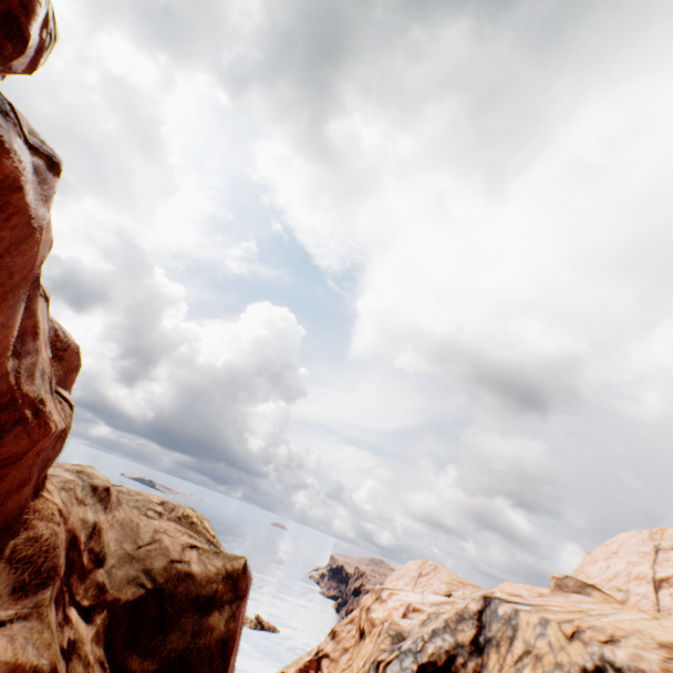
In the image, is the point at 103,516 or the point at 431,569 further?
the point at 431,569

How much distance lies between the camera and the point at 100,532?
9.03 meters

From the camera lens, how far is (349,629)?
64052mm

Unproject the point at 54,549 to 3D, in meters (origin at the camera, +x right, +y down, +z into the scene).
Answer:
(-4.97, 3.76, 6.16)

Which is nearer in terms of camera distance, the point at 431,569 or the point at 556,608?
the point at 556,608

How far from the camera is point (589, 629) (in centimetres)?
1678

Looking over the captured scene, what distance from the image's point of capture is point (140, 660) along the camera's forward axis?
749 centimetres

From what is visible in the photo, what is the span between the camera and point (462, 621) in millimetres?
21740

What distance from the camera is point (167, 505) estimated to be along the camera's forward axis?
14607mm

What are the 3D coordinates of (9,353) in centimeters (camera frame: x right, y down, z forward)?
(-473, 25, 505)

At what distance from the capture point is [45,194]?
4.88 meters

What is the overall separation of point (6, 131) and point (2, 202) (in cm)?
83

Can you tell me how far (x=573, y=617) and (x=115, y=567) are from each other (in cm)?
2152

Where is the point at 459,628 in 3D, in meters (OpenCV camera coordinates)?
(7.44, 17.67, 21.50)

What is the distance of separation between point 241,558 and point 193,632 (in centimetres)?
281

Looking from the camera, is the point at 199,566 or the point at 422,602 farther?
the point at 422,602

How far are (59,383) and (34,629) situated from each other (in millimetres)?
5974

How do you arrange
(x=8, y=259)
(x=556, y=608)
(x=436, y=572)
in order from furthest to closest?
(x=436, y=572), (x=556, y=608), (x=8, y=259)

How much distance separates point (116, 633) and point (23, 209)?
8743mm

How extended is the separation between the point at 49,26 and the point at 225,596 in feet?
42.6

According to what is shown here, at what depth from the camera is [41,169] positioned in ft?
15.6

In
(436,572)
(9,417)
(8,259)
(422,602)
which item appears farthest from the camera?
(436,572)

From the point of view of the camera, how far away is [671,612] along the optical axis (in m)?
30.7
